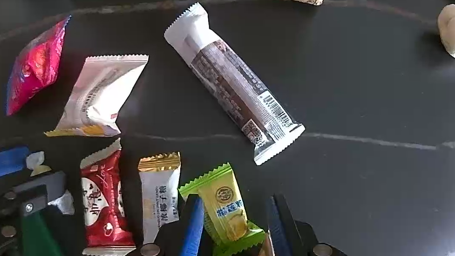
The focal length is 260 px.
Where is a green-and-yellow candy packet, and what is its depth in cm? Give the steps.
Pixel: (228, 226)
Edge pixels: (203, 175), (241, 250)
Size in the image = √((241 − 203)² + (250 − 175)²) = 84 px
Real size ≈ 4.6 cm
Depth = focal length × real size / size in the image = 260 × 4.6 / 84 = 14.2 cm
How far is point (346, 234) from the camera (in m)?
0.14
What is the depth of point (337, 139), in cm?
15.4
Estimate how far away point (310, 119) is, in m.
0.16
